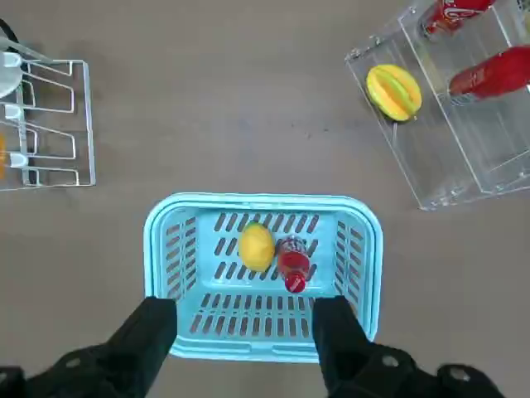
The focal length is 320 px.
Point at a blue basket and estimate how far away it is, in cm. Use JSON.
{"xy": [161, 249], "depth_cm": 45.1}
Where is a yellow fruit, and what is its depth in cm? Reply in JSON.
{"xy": [256, 247], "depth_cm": 55.2}
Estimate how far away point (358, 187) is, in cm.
59.3
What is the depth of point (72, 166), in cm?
60.6
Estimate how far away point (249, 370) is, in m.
0.64
